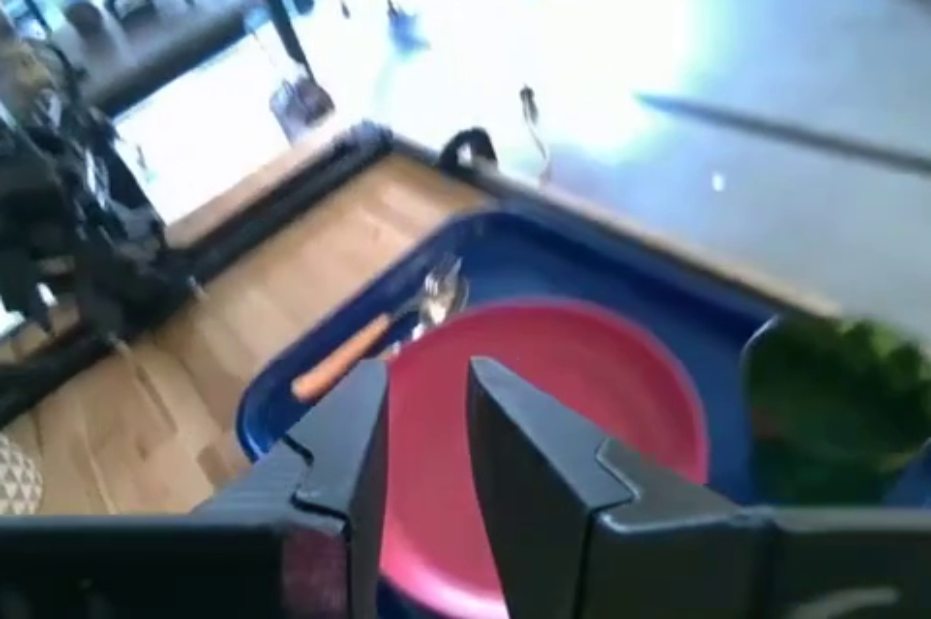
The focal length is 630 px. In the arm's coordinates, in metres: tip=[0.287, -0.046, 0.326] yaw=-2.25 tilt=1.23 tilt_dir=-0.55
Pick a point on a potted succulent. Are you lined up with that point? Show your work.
Potted succulent: at (854, 401)
Where the gripper would land if it went straight down: below the picture
Error right in the picture ≈ 0.172 m
Error up in the picture ≈ 0.147 m
Picture right, in the arm's axes = (cos(yaw), sin(yaw)) = (cos(-2.25), sin(-2.25)) = (-0.628, -0.778)
Picture up, in the arm's axes = (-sin(yaw), cos(yaw)) = (0.778, -0.628)
Move = error right × picture right + error up × picture up = 0.172 × (-0.628, -0.778) + 0.147 × (0.778, -0.628) = (0.006, -0.226) m
Goal = tip + move = (0.287, -0.046) + (0.006, -0.226) = (0.293, -0.272) m
Distance to move = √(0.006² + (-0.226)²) = 0.226 m
Lined up (within 0.02 m)? 0.226 ≥ 0.02, so no
